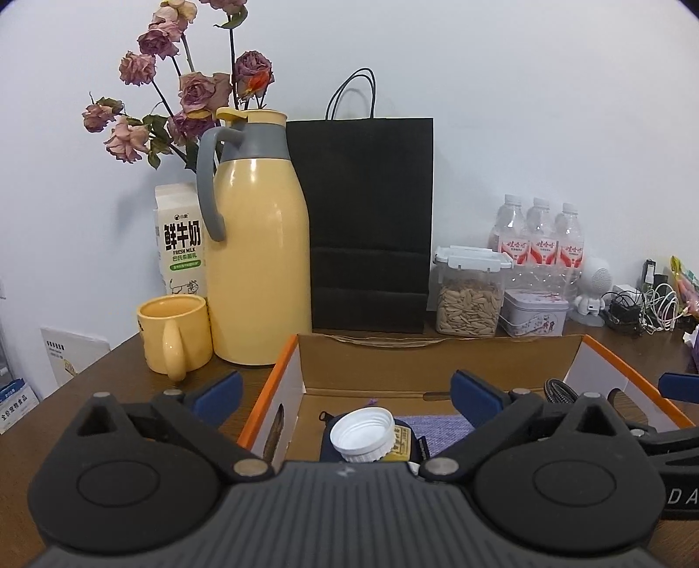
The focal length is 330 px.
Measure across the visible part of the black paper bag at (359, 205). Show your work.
Actual size ≈ 32.2 cm
Edge pixels: (359, 119), (359, 329)
Apparent size = 329 − 119 = 210 px
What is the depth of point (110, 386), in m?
0.308
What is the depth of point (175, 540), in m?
0.035
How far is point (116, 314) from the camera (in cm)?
70.4
